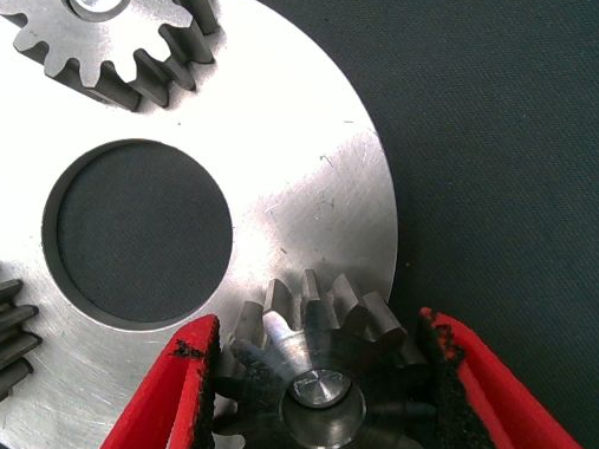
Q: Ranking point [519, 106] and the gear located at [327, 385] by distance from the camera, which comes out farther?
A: point [519, 106]
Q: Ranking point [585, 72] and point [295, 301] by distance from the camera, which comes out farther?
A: point [585, 72]
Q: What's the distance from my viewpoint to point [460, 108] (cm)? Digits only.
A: 12.6
